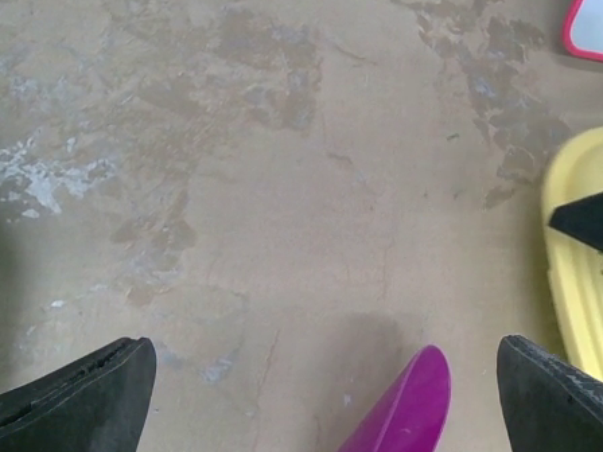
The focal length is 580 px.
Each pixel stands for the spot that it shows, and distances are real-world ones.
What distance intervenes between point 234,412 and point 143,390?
8.57 inches

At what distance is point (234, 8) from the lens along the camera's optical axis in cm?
40.3

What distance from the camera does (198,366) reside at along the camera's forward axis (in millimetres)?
348

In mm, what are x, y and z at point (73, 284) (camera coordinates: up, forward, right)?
(-33, 337, -128)

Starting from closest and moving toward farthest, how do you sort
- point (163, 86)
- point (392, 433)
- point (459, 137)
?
1. point (392, 433)
2. point (163, 86)
3. point (459, 137)

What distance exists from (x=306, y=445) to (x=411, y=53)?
0.962 feet

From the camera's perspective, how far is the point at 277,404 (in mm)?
357

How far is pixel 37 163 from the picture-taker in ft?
1.13

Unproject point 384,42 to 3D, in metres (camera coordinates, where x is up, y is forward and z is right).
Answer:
(0.137, 0.435, 0.063)

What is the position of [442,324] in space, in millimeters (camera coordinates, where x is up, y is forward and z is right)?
(-71, 403, 101)

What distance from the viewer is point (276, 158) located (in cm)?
39.0

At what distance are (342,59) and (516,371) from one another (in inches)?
13.07

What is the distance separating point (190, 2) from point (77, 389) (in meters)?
0.34

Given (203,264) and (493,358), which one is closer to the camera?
(203,264)

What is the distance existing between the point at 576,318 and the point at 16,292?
32.9cm

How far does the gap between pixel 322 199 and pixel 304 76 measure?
0.290 feet

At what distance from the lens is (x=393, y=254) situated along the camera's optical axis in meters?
0.40

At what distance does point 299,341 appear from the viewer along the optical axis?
370mm

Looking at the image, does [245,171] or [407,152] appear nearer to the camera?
[245,171]

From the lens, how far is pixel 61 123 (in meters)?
0.35

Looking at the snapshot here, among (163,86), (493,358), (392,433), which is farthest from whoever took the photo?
(493,358)

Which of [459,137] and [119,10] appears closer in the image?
[119,10]

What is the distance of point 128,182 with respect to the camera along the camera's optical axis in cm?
35.8
